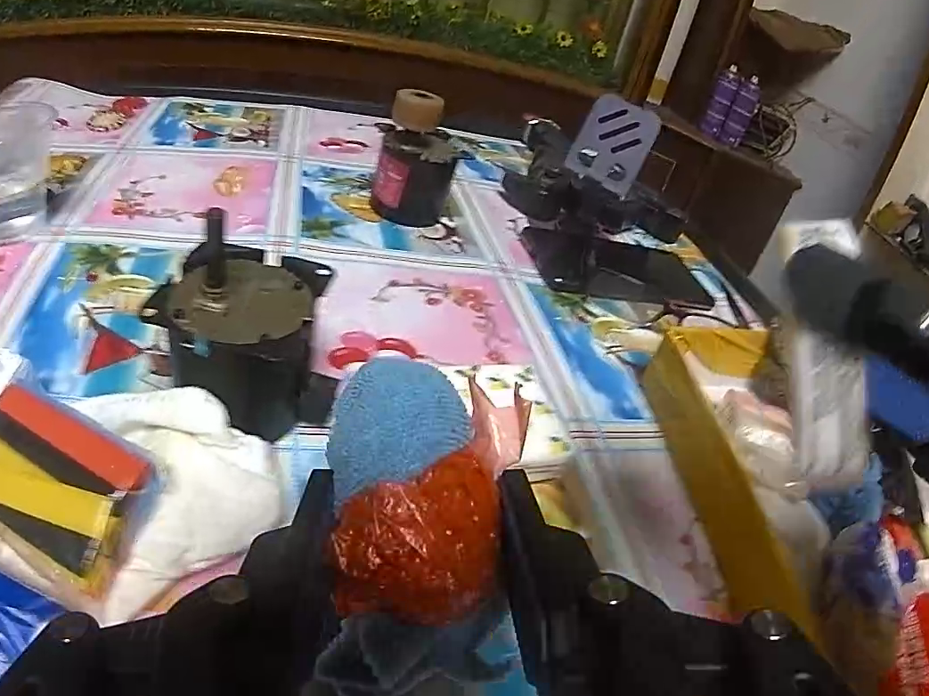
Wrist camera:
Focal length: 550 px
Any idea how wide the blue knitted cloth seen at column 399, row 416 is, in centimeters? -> 3.1 cm
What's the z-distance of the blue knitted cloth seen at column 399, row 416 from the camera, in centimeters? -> 11.6 cm
